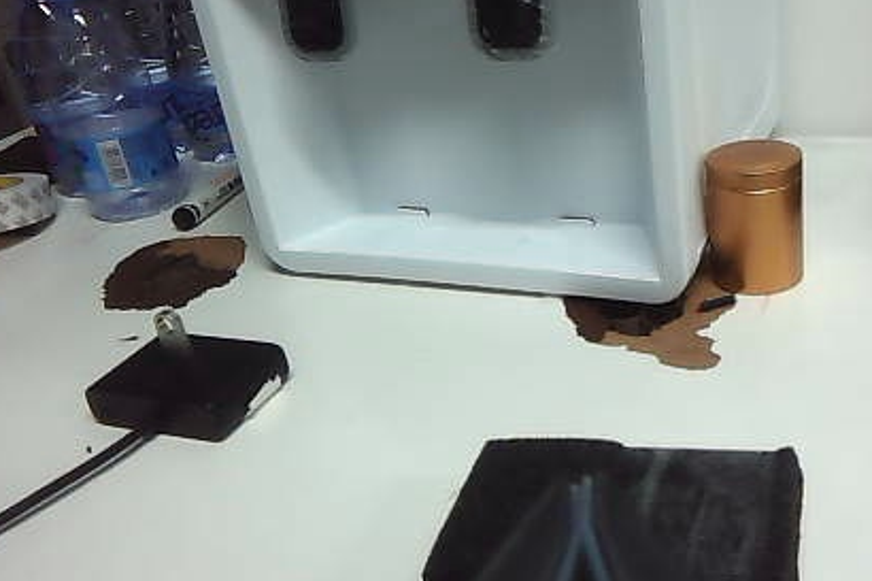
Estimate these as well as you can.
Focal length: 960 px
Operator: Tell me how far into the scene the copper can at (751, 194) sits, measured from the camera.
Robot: 45.2 centimeters.
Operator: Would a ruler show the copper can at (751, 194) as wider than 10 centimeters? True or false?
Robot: False.
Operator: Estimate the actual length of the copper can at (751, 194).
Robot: 7.4 centimeters.
